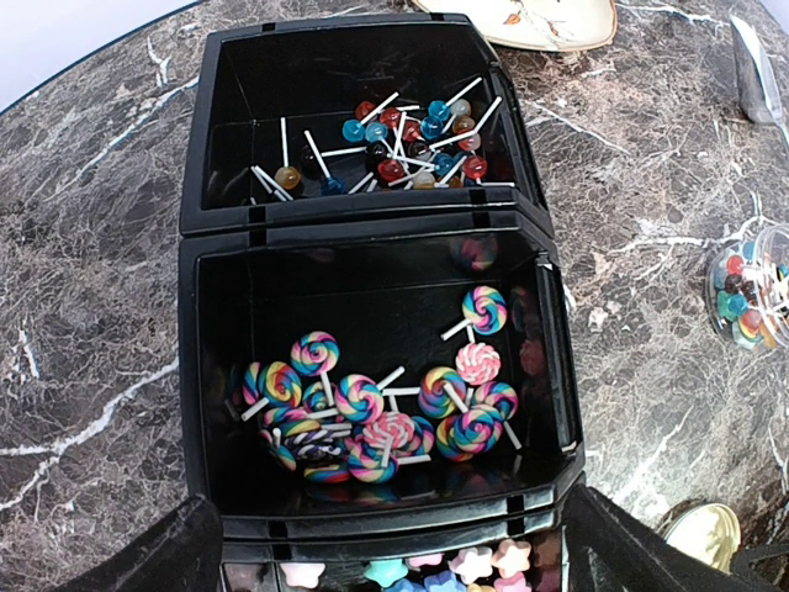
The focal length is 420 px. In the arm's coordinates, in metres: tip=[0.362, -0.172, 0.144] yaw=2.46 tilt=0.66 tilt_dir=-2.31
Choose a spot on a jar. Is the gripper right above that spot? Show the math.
Jar: at (746, 290)
Spot straight below the gripper: (382, 462)
Error right in the picture ≈ 0.251 m
Error up in the picture ≈ 0.085 m
Picture right, in the arm's axes = (cos(yaw), sin(yaw)) = (cos(2.46), sin(2.46)) = (-0.777, 0.630)
Picture up, in the arm's axes = (-sin(yaw), cos(yaw)) = (-0.630, -0.777)
Move = error right * picture right + error up * picture up = 0.251 * (-0.777, 0.630) + 0.085 * (-0.630, -0.777) = (-0.249, 0.092) m
Goal = tip + move = (0.362, -0.172) + (-0.249, 0.092) = (0.113, -0.080) m
Length of the move = sqrt((-0.249)^2 + 0.092^2) = 0.265 m
Lined up (within 0.02 m)? 0.265 >= 0.02, so no
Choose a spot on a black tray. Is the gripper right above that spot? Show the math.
Black tray: at (305, 73)
Spot straight below the gripper: (382, 462)
Error right in the picture ≈ -0.044 m
Error up in the picture ≈ 0.210 m
Picture right, in the arm's axes = (cos(yaw), sin(yaw)) = (cos(2.46), sin(2.46)) = (-0.777, 0.630)
Picture up, in the arm's axes = (-sin(yaw), cos(yaw)) = (-0.630, -0.777)
Move = error right * picture right + error up * picture up = -0.044 * (-0.777, 0.630) + 0.210 * (-0.630, -0.777) = (-0.098, -0.191) m
Goal = tip + move = (0.362, -0.172) + (-0.098, -0.191) = (0.264, -0.363) m
Length of the move = sqrt((-0.098)^2 + (-0.191)^2) = 0.215 m
Lined up (within 0.02 m)? 0.215 >= 0.02, so no
